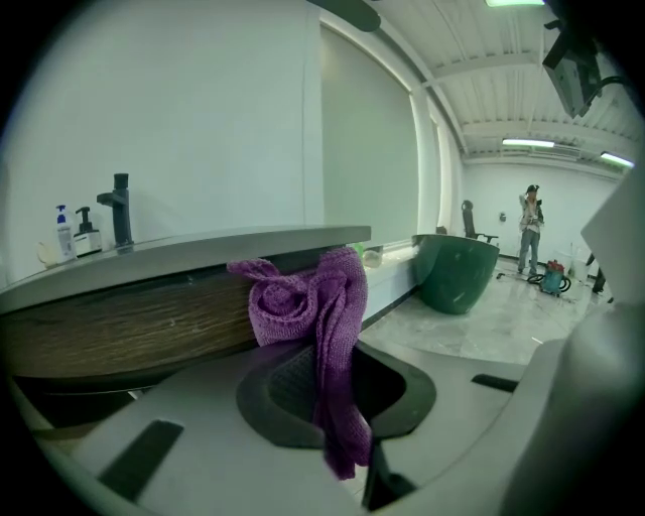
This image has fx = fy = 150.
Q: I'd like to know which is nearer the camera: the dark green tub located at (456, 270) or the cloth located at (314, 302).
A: The cloth.
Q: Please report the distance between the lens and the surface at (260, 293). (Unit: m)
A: About 0.092 m.
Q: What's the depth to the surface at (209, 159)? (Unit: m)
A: About 0.363 m.
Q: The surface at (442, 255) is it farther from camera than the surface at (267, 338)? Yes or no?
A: Yes.
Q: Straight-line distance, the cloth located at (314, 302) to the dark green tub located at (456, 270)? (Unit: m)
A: About 1.275 m.
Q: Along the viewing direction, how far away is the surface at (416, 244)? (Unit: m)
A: About 1.194 m.
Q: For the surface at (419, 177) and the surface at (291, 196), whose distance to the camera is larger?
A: The surface at (419, 177).
